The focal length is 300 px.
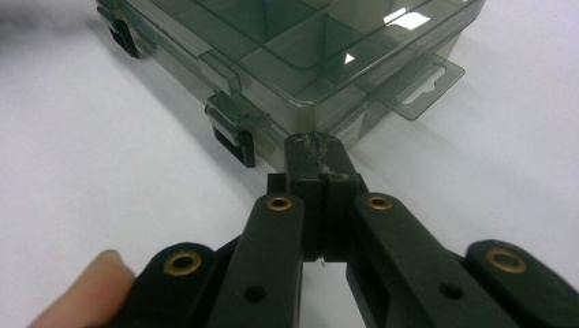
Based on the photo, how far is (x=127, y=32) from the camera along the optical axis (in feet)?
0.590

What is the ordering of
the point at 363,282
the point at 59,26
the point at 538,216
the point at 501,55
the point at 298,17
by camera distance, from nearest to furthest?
1. the point at 363,282
2. the point at 538,216
3. the point at 298,17
4. the point at 501,55
5. the point at 59,26

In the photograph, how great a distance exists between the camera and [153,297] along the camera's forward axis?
53 mm

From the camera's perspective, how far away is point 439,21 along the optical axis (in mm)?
132

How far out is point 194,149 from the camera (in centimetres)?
15.4

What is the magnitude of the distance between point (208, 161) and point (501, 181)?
0.142 metres

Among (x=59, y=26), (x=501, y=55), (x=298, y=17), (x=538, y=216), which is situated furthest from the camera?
(x=59, y=26)

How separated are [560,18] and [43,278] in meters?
0.338

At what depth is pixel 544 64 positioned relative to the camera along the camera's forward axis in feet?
0.598

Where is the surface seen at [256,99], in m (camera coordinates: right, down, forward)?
(-0.011, -0.022, 0.102)

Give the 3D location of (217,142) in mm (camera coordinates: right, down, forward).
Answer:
(-37, -11, 156)

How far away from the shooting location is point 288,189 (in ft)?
0.266

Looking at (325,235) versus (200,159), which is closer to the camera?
(325,235)

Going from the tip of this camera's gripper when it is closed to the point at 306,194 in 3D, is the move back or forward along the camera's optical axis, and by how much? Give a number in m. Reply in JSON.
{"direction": "back", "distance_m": 0.033}

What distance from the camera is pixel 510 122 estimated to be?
15.9cm

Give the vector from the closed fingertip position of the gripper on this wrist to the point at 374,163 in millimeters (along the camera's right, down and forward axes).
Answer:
(34, -7, 35)

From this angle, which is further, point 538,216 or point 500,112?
point 500,112

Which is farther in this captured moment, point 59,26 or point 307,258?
point 59,26

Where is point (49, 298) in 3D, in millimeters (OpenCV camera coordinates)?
(-95, 53, 117)

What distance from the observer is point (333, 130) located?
104mm

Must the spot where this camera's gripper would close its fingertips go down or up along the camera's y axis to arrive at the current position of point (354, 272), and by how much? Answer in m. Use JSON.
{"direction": "down", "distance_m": 0.022}

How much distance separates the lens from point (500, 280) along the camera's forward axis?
0.054 metres

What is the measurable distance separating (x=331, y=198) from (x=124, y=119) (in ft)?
0.462

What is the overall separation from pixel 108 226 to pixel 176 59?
0.091 metres

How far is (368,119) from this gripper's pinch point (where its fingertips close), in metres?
0.049

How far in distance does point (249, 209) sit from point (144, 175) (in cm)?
5.7

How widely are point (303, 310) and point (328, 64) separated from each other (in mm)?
122
